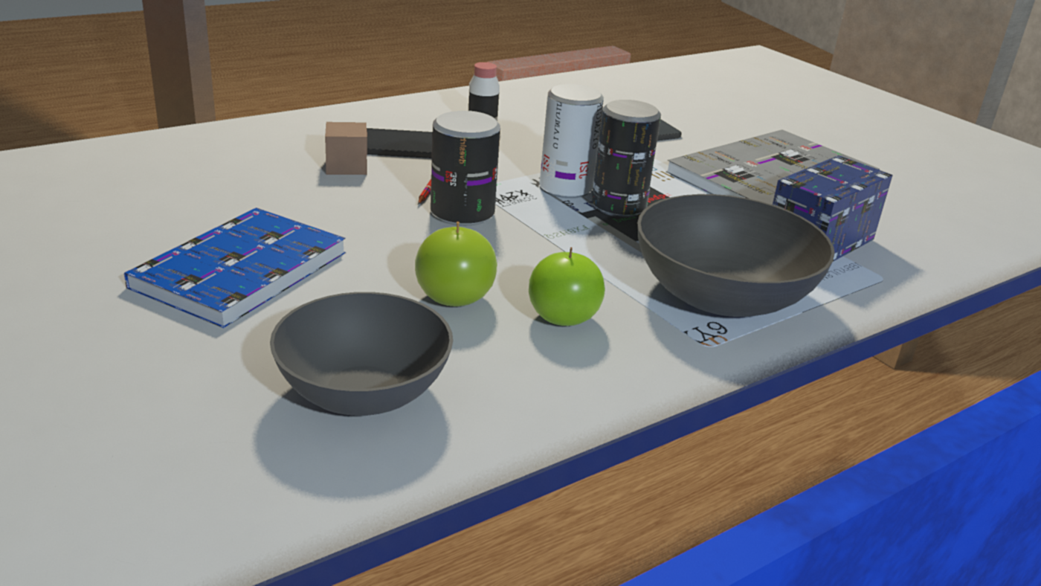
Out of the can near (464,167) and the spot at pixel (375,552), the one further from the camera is the can near (464,167).
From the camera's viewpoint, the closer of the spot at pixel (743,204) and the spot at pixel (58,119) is the spot at pixel (743,204).
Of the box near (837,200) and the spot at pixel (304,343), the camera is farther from the box near (837,200).
